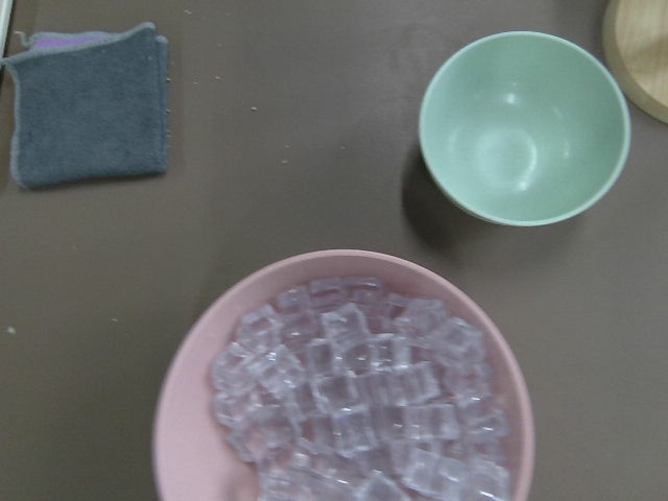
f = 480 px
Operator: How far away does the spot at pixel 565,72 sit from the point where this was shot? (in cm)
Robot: Around 33.6 cm
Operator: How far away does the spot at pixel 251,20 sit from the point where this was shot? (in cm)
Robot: Around 40.4 cm
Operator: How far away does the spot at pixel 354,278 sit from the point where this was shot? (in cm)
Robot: Around 30.6 cm
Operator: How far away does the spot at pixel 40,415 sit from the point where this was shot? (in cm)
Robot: Around 36.5 cm
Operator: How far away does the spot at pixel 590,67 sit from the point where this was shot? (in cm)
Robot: Around 32.4 cm
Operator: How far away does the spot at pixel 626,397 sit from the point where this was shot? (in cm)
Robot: Around 34.0 cm
